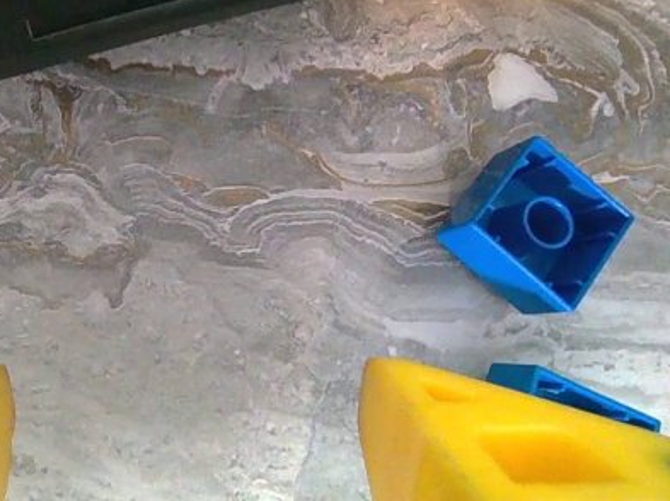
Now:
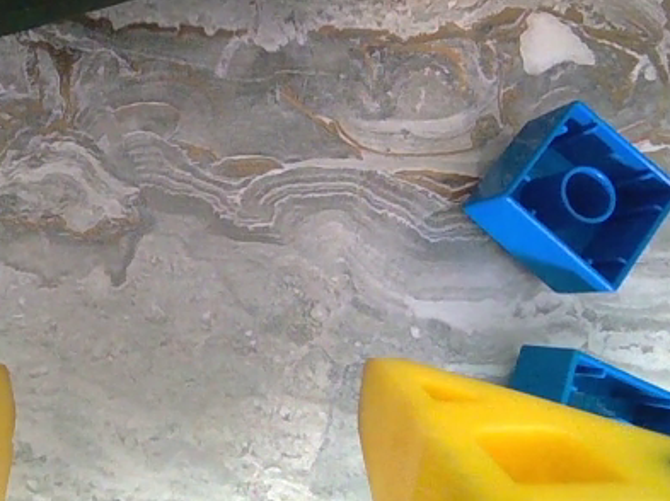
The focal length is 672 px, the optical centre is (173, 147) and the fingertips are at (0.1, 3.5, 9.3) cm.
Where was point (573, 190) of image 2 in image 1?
[534, 218]
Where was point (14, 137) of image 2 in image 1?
[19, 169]
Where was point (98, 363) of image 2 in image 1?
[96, 380]
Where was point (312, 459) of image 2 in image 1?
[297, 470]
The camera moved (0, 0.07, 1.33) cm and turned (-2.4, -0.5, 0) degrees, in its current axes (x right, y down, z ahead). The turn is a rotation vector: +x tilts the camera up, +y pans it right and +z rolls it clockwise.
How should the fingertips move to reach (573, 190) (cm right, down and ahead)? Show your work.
Match in image 1: (534, 218)
Lens distortion: small
With the camera's turn undone = (534, 218) rotated by (2.4, 0.5, 0) degrees = (540, 190)
Disparity in x = 540 - 573 = -33 px
Pixels from centre = 540 - 173 = 367 px
Depth = (focal length * move right - pixels from centre * move ahead) / disparity = (672 * 0 - 367 * 1.33) / (-33) = (0 - 488.11) / (-33) = -488.11 / (-33) = 14.8 cm
Right of the camera = (x - centre x) * depth / focal length = (573 - 173) * 14.8 / 672 = 8.8 cm
Down from the camera = (y - centre y) * depth / focal length = (190 - 147) * 14.8 / 672 = 0.9 cm
Offset = (right, down, depth) - fingertips = (8.8, 0.9, 14.8) - (0.1, 3.5, 9.3) = (8.7, -2.6, 5.5) cm
Between the fingers? no
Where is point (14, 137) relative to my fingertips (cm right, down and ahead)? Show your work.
Match in image 1: (19, 169)
Lens distortion: small, but there's too little parallax to triangulate reliably
Depth ≈ 16.4 cm
Right of the camera = (x - centre x) * depth / focal length = (14 - 173) * 16.4 / 672 = -3.9 cm
Down from the camera = (y - centre y) * depth / focal length = (137 - 147) * 16.4 / 672 = -0.2 cm
Offset = (right, down, depth) - fingertips = (-3.9, -0.2, 16.4) - (0.1, 3.5, 9.3) = (-4.0, -3.7, 7.1) cm
Between the fingers? no
